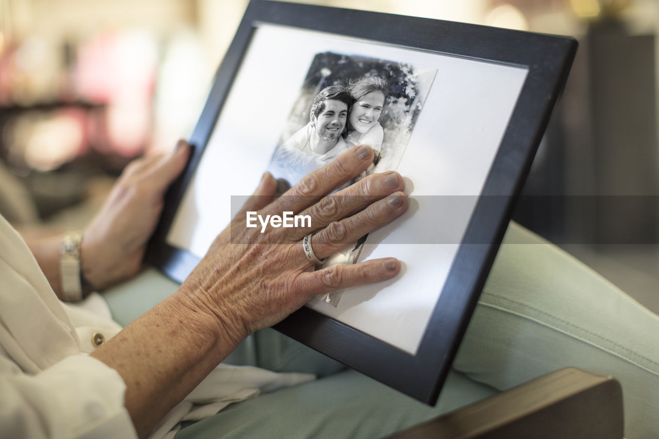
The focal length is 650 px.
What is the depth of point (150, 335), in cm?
36.9
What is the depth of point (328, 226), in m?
0.389
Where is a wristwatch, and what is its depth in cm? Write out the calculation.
Location: (71, 266)
Edges: (71, 231), (71, 301)
Size in the image = 301 - 231 = 70 px
True size ~ 5.5 cm
Depth = focal length * true size / size in the image = 650 * 5.5 / 70 = 51.1 cm
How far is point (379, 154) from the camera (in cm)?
39.7
